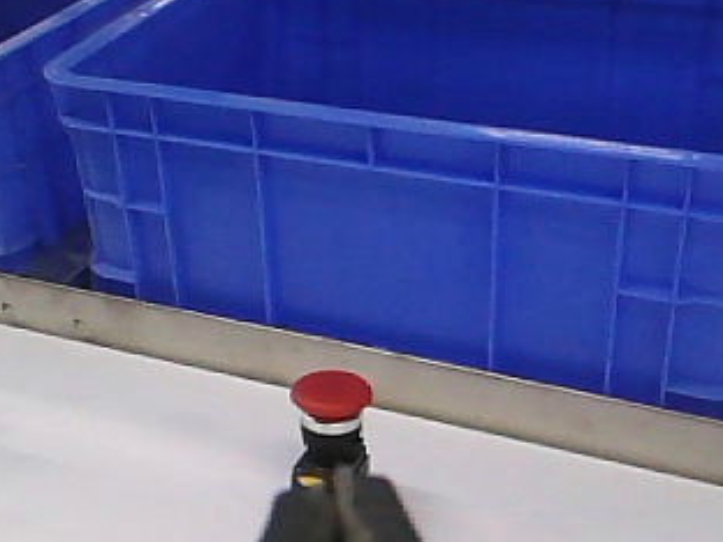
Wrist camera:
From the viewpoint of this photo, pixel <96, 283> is 0.707 m away.
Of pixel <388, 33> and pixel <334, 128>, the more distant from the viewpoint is pixel <388, 33>.
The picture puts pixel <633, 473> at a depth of 0.582 m.
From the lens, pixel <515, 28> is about 0.783 m away.
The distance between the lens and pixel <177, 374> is 0.691 m.
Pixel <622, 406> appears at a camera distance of 0.571 m.
